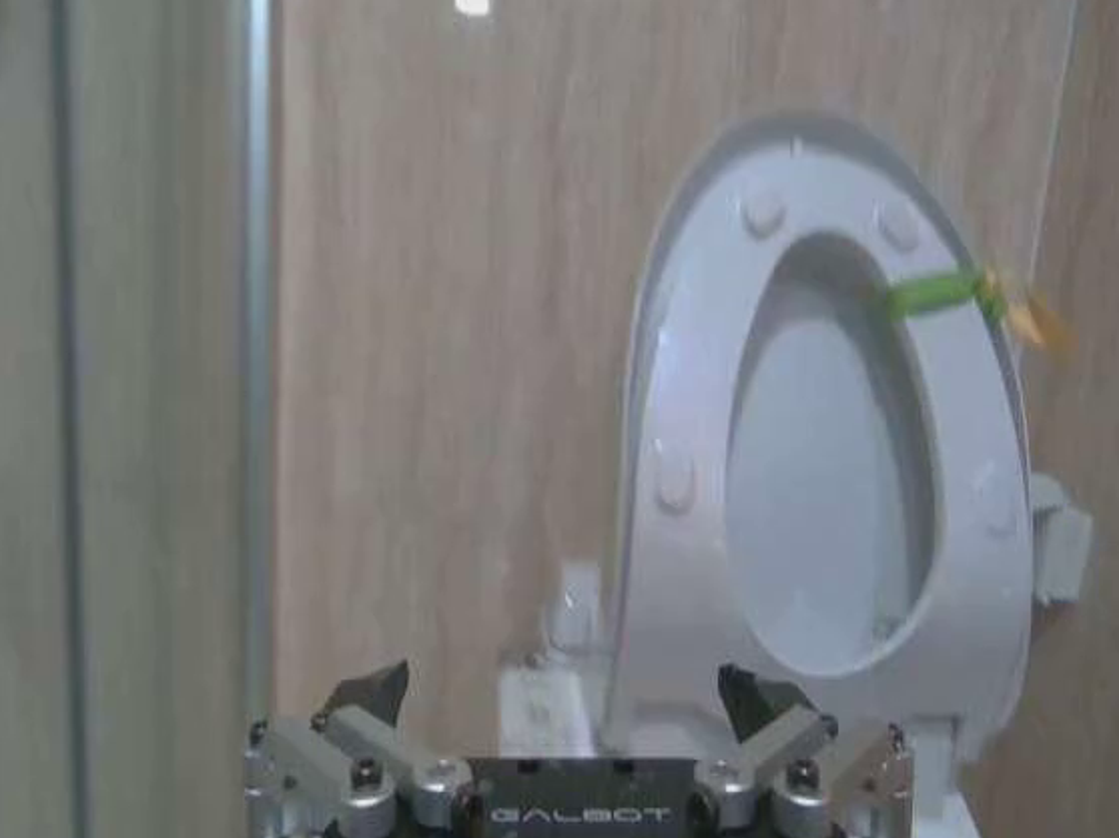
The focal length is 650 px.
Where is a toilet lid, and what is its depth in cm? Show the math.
Pixel: (825, 470)
Opposite edges: (626, 420), (1024, 440)
Apparent size = sqrt((1024 - 626)^2 + (440 - 420)^2) = 399 px
True size ≈ 37.2 cm
Depth = focal length * true size / apparent size = 650 * 37.2 / 399 = 60.6 cm
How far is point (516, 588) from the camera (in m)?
0.920
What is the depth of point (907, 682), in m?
0.604
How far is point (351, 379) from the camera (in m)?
0.879
